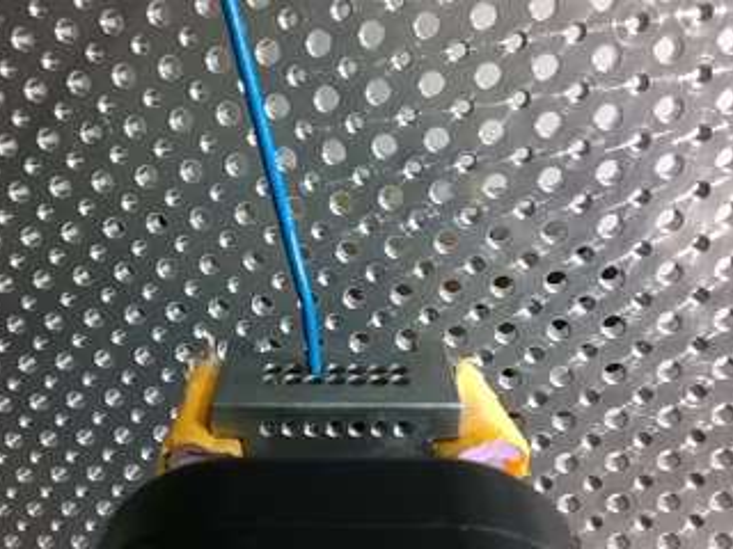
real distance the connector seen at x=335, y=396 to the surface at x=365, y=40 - 18 centimetres
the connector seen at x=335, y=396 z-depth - 11 centimetres
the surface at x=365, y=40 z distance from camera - 26 centimetres
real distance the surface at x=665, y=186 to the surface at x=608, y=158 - 2 centimetres
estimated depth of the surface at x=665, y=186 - 26 centimetres
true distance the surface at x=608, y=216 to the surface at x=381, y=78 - 10 centimetres
